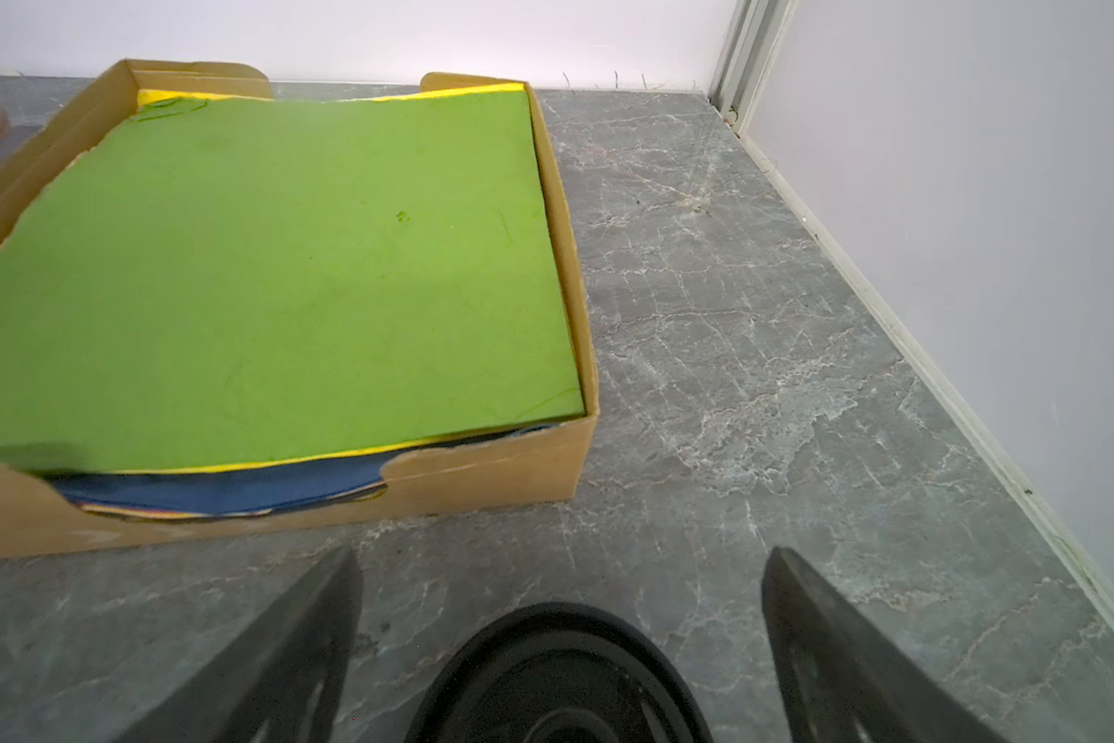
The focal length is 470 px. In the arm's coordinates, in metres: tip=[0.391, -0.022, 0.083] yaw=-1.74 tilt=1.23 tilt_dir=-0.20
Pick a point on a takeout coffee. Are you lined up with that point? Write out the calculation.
Takeout coffee: at (557, 674)
Where the gripper would land, going straight down: (539, 642)
Gap right in the picture ≈ 0.005 m
Gap up in the picture ≈ -0.007 m
Picture right, in the arm's axes = (cos(yaw), sin(yaw)) = (cos(-1.74), sin(-1.74)) = (-0.168, -0.986)
Picture up, in the arm's axes = (-sin(yaw), cos(yaw)) = (0.986, -0.168)
Move = gap right × picture right + gap up × picture up = 0.005 × (-0.168, -0.986) + (-0.007) × (0.986, -0.168) = (-0.008, -0.004) m
New position = tip + move = (0.391, -0.022) + (-0.008, -0.004) = (0.383, -0.026) m
Length of the move = √((-0.008)² + (-0.004)²) = 0.009 m
Lined up (within 0.02 m)? 0.009 < 0.02, so yes
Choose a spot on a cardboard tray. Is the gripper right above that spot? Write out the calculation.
Cardboard tray: at (498, 478)
Where the gripper would land, going straight down: (539, 642)
Gap right in the picture ≈ -0.015 m
Gap up in the picture ≈ 0.038 m
Picture right, in the arm's axes = (cos(yaw), sin(yaw)) = (cos(-1.74), sin(-1.74)) = (-0.168, -0.986)
Picture up, in the arm's axes = (-sin(yaw), cos(yaw)) = (0.986, -0.168)
Move = gap right × picture right + gap up × picture up = -0.015 × (-0.168, -0.986) + 0.038 × (0.986, -0.168) = (0.040, 0.008) m
New position = tip + move = (0.391, -0.022) + (0.040, 0.008) = (0.431, -0.014) m
Length of the move = √(0.040² + 0.008²) = 0.041 m
Lined up (within 0.02 m)? 0.041 ≥ 0.02, so no
